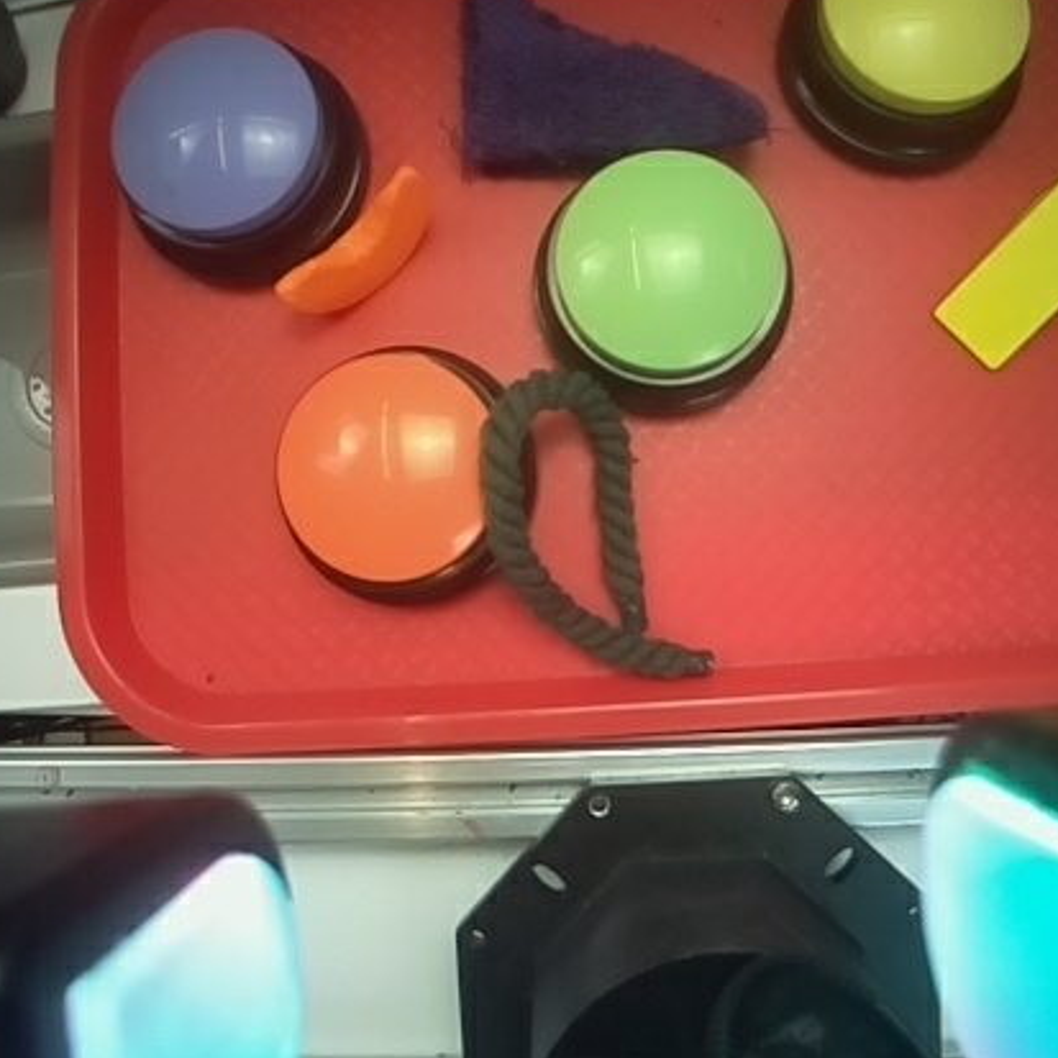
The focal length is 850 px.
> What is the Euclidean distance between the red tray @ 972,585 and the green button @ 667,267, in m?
0.149 m
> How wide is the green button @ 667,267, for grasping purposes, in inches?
3.1 in
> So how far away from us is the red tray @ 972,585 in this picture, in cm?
29.0 cm
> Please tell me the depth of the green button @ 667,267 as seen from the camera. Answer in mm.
258 mm
